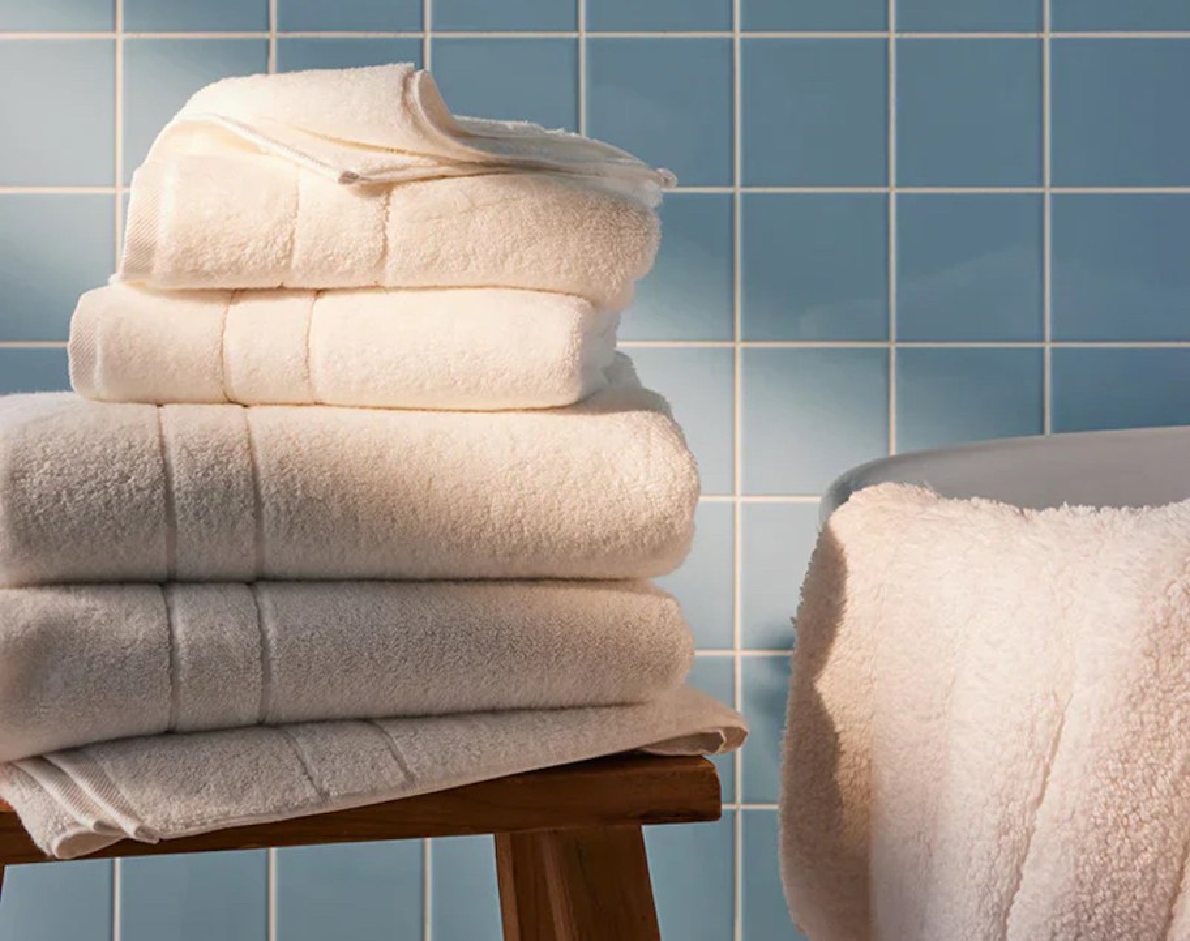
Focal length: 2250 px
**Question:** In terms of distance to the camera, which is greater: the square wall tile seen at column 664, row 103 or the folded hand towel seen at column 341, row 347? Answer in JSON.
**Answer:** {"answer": "square wall tile"}

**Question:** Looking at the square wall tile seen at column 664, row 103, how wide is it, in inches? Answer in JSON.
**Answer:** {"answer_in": 4.4}

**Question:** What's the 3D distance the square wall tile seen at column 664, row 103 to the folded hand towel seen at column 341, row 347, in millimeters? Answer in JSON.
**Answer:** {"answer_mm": 632}

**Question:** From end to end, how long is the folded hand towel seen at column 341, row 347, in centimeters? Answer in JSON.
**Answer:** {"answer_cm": 30.8}

